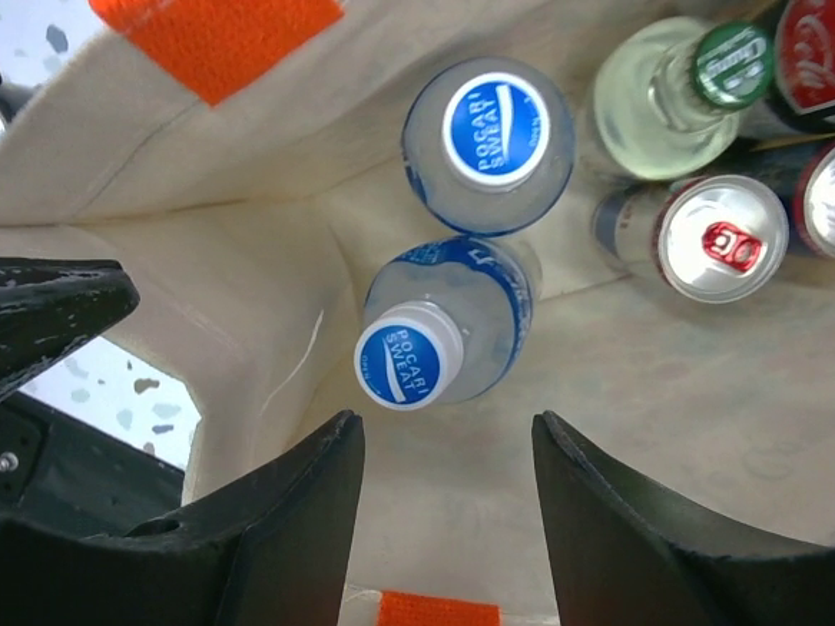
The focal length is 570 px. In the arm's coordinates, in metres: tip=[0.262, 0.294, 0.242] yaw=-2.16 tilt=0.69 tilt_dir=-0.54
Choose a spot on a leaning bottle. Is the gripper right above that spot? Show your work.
Leaning bottle: at (437, 334)
Going straight down, the gripper lands at: (450, 396)
Error right in the image ≈ -0.004 m
Error up in the image ≈ 0.020 m
Image right, in the arm's axes = (cos(yaw), sin(yaw)) = (cos(-2.16), sin(-2.16)) = (-0.556, -0.831)
Image up, in the arm's axes = (-sin(yaw), cos(yaw)) = (0.831, -0.556)
Move = error right × image right + error up × image up = -0.004 × (-0.556, -0.831) + 0.020 × (0.831, -0.556) = (0.019, -0.008) m
Target = tip + move = (0.262, 0.294) + (0.019, -0.008) = (0.281, 0.286) m
Length of the move = √(0.019² + (-0.008)²) = 0.021 m
Lined up (within 0.02 m)? 0.021 ≥ 0.02, so no
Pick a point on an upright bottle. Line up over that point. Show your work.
Upright bottle: at (490, 141)
Going straight down, the gripper lands at: (450, 396)
Error right in the image ≈ 0.011 m
Error up in the image ≈ 0.074 m
Image right, in the arm's axes = (cos(yaw), sin(yaw)) = (cos(-2.16), sin(-2.16)) = (-0.556, -0.831)
Image up, in the arm's axes = (-sin(yaw), cos(yaw)) = (0.831, -0.556)
Move = error right × image right + error up × image up = 0.011 × (-0.556, -0.831) + 0.074 × (0.831, -0.556) = (0.055, -0.050) m
Target = tip + move = (0.262, 0.294) + (0.055, -0.050) = (0.317, 0.244) m
Length of the move = √(0.055² + (-0.050)²) = 0.074 m
Lined up to begin with (within 0.02 m)? 0.074 ≥ 0.02, so no
